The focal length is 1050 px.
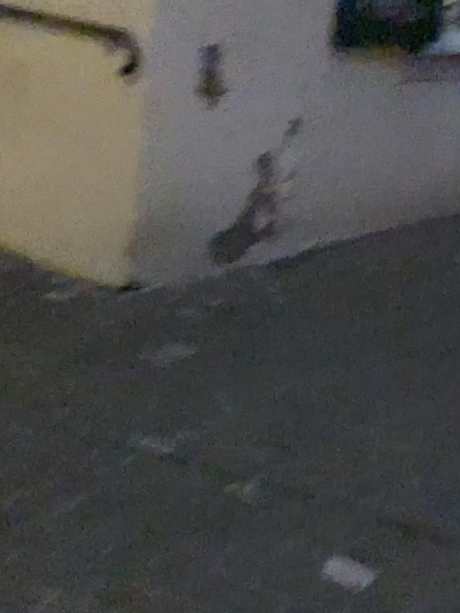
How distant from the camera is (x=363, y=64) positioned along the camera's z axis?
4.67 metres

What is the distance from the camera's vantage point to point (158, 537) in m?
2.40

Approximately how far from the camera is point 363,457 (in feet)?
9.71

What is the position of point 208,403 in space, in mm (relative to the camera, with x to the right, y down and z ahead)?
(-63, 287, 3118)

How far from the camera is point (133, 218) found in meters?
3.73

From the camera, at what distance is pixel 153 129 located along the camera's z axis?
12.1 ft

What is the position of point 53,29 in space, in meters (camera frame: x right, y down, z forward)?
(-0.59, -0.93, 3.71)

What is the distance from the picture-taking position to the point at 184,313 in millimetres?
3790

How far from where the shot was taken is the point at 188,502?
2.56m

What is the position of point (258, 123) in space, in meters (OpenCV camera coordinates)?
(0.11, -0.71, 4.17)

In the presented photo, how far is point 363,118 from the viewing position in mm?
4829

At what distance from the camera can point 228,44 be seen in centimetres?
389

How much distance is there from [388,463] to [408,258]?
6.99 feet
